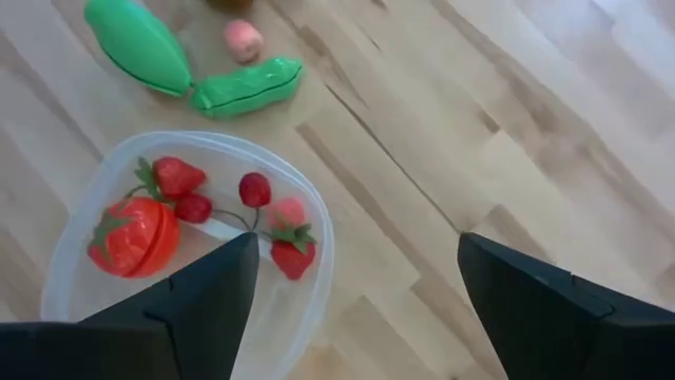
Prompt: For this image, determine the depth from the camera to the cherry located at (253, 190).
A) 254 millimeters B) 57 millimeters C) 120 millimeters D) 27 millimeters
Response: A

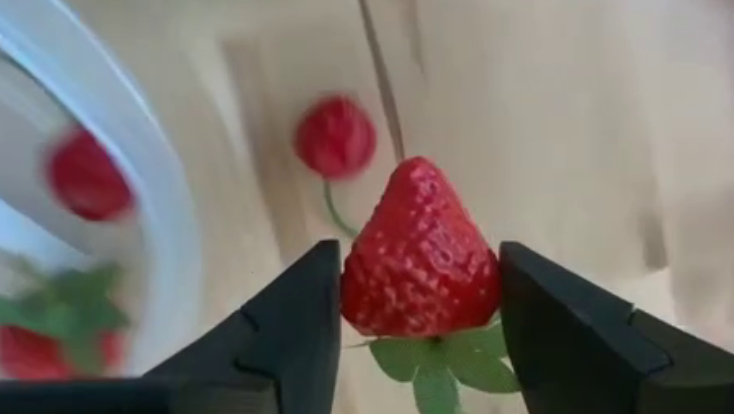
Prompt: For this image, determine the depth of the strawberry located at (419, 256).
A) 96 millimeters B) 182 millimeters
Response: A

